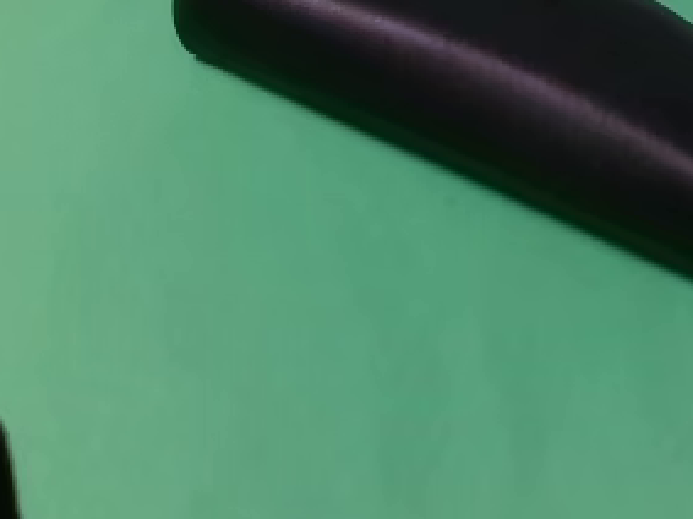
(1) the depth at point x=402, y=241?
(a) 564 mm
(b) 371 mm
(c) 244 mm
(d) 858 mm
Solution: (b)
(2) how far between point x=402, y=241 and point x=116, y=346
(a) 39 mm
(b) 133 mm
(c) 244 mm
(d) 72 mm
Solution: (d)
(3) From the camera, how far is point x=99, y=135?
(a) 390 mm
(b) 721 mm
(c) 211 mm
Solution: (a)
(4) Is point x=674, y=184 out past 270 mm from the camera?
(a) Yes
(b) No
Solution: (a)
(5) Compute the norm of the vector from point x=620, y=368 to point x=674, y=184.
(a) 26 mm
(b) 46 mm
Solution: (b)
